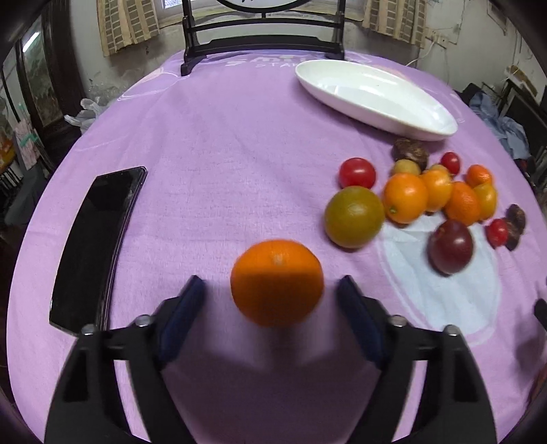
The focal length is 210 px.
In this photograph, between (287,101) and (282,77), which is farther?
(282,77)

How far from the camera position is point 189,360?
9.3 cm

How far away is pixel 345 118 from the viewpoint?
21.3cm

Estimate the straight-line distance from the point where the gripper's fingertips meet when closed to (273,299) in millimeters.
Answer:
42

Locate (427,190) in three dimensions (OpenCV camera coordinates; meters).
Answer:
(0.124, -0.028, 0.131)

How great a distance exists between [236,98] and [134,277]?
23.8 cm

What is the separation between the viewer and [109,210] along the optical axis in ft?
0.460

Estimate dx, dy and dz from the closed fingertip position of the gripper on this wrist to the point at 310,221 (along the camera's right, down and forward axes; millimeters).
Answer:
(27, -37, 9)

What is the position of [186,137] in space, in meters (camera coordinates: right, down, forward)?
(-0.086, -0.090, 0.191)

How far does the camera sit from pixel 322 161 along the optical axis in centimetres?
17.1

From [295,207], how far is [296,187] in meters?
0.019

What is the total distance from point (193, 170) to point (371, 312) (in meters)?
0.162

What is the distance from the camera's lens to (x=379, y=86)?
286 mm

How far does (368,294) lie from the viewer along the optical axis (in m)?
0.113

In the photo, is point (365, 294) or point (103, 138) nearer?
point (365, 294)

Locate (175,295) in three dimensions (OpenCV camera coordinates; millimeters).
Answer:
(-58, 43, 113)

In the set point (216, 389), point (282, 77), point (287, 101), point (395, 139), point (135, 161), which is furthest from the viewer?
point (282, 77)

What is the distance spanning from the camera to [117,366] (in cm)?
8.4

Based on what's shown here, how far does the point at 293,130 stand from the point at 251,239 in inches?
4.98

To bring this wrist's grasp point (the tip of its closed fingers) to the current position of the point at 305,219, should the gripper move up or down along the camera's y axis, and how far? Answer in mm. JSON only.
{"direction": "up", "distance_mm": 38}

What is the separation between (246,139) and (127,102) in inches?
10.65

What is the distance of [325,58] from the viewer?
0.363m

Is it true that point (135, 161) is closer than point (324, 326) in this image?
No

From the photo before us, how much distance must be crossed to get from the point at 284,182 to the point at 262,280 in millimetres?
90

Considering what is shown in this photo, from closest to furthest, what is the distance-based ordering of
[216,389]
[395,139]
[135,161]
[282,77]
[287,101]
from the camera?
[216,389], [135,161], [395,139], [287,101], [282,77]

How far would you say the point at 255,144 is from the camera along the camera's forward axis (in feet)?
0.598

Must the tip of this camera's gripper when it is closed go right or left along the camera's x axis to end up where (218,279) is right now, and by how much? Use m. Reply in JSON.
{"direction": "left", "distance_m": 0.030}
